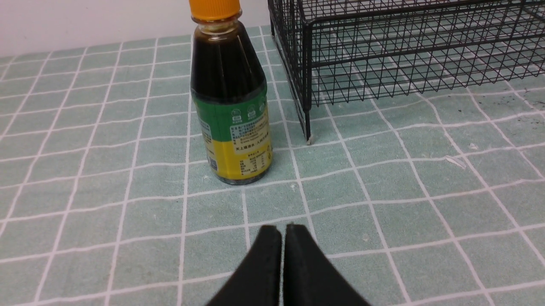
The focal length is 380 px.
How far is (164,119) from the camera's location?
405mm

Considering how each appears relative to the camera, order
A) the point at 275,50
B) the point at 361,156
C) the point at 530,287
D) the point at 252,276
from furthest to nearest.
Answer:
the point at 275,50, the point at 361,156, the point at 530,287, the point at 252,276

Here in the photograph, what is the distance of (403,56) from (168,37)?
12.62 inches

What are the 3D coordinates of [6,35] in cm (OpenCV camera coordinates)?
(-36.1, -16.5, 51.8)

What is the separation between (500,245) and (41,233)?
341 mm

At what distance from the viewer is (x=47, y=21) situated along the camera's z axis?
0.514 m

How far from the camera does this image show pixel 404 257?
266 millimetres

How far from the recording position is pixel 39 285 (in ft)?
0.878

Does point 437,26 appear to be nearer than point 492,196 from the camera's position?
No

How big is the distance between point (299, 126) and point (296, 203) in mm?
100

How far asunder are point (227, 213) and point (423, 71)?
0.942ft

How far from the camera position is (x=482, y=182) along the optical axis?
31.2cm

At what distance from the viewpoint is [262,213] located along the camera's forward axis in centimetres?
30.2

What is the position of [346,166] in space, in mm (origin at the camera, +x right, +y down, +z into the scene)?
(63, 8, 335)

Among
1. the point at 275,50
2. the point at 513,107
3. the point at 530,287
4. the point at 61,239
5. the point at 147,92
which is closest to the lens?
the point at 530,287

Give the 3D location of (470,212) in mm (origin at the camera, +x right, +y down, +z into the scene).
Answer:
(147, 41, 290)

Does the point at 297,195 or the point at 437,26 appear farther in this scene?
the point at 437,26

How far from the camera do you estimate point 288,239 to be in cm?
10.4

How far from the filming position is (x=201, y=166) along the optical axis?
348mm

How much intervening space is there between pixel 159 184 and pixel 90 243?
71mm

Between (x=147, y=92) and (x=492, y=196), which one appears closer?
(x=492, y=196)

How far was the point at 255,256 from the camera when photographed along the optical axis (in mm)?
94

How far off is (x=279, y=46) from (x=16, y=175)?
0.323 metres
